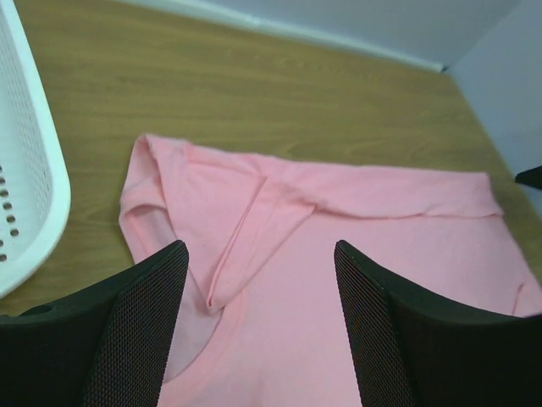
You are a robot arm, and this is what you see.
> If you stretched a string from the spot at pixel (41, 320) straight to the spot at pixel (119, 122), how long would it be in cm?
Roughly 32.3 cm in a straight line.
> Please compare the spot at pixel (299, 60) and the spot at pixel (146, 234) and say which is nearer to the camera.
The spot at pixel (146, 234), I think.
> Need the closer of the spot at pixel (98, 183) and the spot at pixel (51, 151) to the camera.
It looks like the spot at pixel (51, 151) is nearer.
